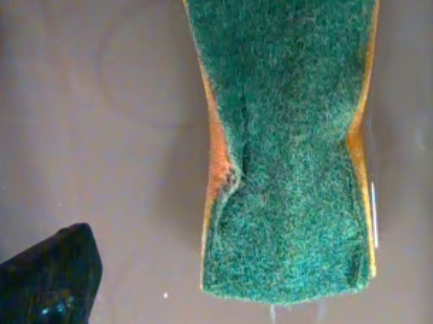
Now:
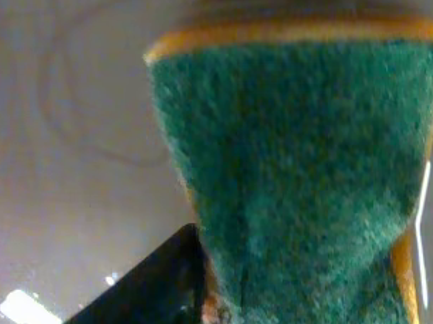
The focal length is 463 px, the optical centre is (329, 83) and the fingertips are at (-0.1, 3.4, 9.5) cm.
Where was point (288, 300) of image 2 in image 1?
[274, 159]
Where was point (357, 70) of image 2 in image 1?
out of view
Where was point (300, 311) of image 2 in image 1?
[282, 166]
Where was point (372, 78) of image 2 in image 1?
[327, 4]
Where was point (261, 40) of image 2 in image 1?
out of view
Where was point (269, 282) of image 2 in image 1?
[261, 149]
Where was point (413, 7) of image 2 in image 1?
out of view
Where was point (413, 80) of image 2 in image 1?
[354, 7]
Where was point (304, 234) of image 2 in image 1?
[284, 110]
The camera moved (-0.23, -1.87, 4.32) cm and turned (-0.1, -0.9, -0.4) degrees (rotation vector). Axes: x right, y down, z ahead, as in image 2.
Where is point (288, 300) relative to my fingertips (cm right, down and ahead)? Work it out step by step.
In image 1: (274, 159)
Lens distortion: small
With the camera's turn undone = (274, 159) rotated by (0.1, 0.9, 0.4) degrees = (281, 158)
Disparity in y = 158 − 300 = -142 px
Pixels from centre = 158 − 83 = 75 px
Depth = (focal length × move down − pixels from centre × move ahead) ÷ disparity = (463 × (-1.87) − 75 × 4.32) ÷ (-142) = (-865.81 − 324) ÷ (-142) = -1189.81 ÷ (-142) = 8.4 cm
Right of the camera = (x − centre x) × depth ÷ focal length = (288 − 329) × 8.4 ÷ 463 = -0.7 cm
Down from the camera = (y − centre y) × depth ÷ focal length = (300 − 83) × 8.4 ÷ 463 = 3.9 cm
Offset = (right, down, depth) − fingertips = (-0.7, 3.9, 8.4) − (-0.1, 3.4, 9.5) = (-0.6, 0.5, -1.1) cm
Is that point where the fingertips would close? yes
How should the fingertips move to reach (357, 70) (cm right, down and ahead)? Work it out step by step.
In image 1: out of view, so can't triangulate
Depth ≈ 7.7 cm
Right of the camera = (x − centre x) × depth ÷ focal length = (357 − 329) × 7.7 ÷ 463 = 0.5 cm
Down from the camera = (y − centre y) × depth ÷ focal length = (70 − 83) × 7.7 ÷ 463 = -0.2 cm
Offset = (right, down, depth) − fingertips = (0.5, -0.2, 7.7) − (-0.1, 3.4, 9.5) = (0.6, -3.6, -1.8) cm
Is that point where the fingertips would close? no
